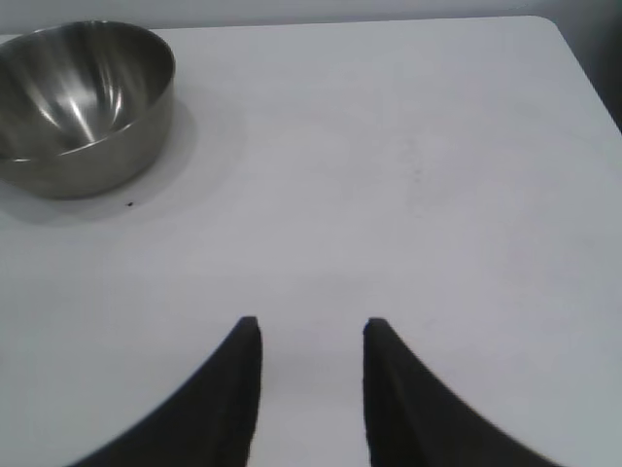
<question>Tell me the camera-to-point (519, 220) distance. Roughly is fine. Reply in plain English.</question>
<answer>That's 42 cm.</answer>
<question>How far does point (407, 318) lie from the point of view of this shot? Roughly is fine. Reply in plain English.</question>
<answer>The depth is 37 cm.</answer>
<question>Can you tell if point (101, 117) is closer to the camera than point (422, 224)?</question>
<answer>no</answer>
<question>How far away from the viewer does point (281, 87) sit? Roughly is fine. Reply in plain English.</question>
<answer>57 cm, roughly.</answer>
